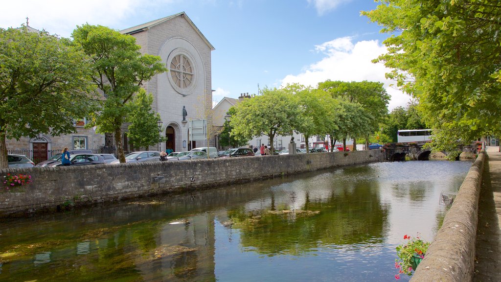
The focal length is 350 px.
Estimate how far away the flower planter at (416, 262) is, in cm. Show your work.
Endpoints: (423, 256), (413, 271)
Physical size: about 25.7 cm
Size in the image = sqrt((423 - 413)^2 + (271 - 256)^2) = 18 px
Distance = focal length * physical size / size in the image = 350 * 25.7 / 18 = 499.7 cm
